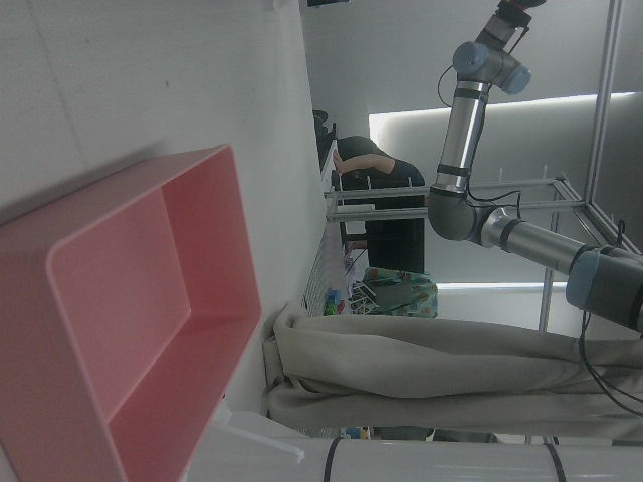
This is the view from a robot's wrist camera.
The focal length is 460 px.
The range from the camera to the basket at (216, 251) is 59.8 cm.
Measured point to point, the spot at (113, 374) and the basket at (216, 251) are 19.1 cm apart.
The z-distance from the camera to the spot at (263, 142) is 102.3 cm.
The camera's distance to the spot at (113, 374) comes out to 47.1 cm.
